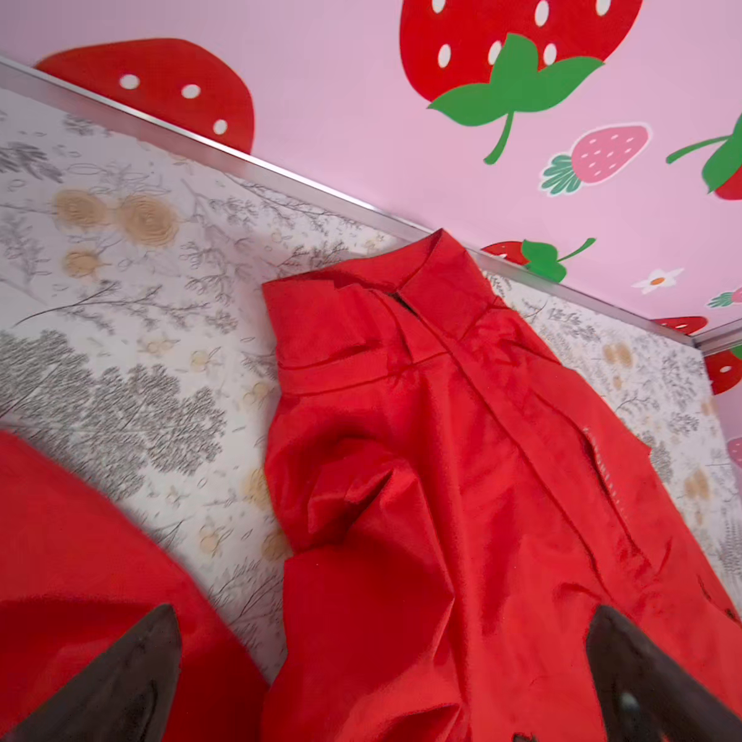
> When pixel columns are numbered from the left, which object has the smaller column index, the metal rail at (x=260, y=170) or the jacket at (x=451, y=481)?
the metal rail
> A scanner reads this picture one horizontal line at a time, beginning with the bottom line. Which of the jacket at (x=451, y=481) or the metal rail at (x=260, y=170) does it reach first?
the jacket
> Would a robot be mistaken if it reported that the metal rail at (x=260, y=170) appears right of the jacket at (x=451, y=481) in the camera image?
yes
